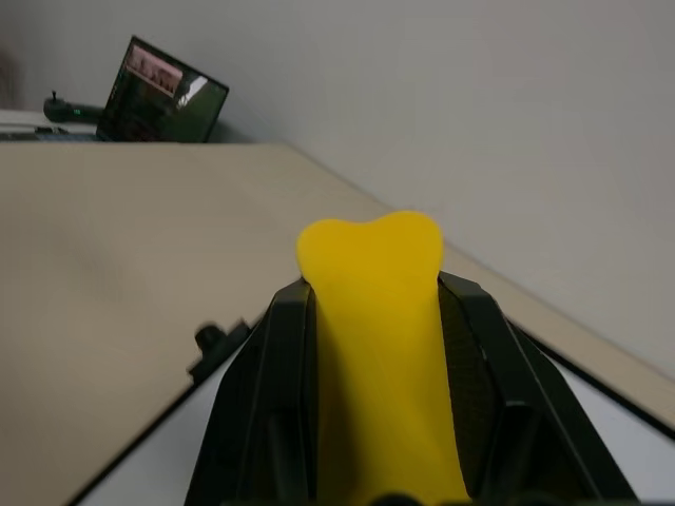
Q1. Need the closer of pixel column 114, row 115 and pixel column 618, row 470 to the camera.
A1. pixel column 618, row 470

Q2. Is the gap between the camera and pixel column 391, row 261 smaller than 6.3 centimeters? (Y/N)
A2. N

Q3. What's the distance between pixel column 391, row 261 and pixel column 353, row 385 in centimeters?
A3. 2.7

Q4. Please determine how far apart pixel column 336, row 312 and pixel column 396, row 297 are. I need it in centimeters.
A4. 1.3

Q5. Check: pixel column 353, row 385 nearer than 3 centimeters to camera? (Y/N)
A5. N

